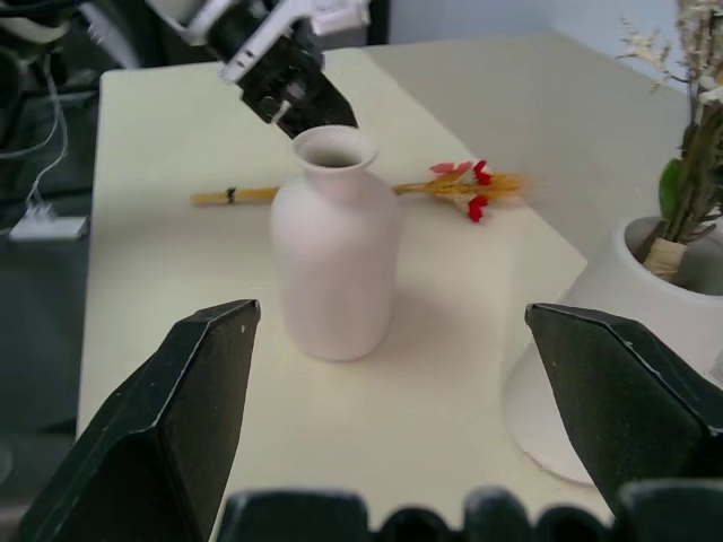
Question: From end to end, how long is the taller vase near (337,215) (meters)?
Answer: At full length, the taller vase near (337,215) measures close to 0.145 meters.

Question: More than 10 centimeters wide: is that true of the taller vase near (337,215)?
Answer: no

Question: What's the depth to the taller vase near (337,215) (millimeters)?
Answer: The distance from the camera to the taller vase near (337,215) is 230 millimeters.

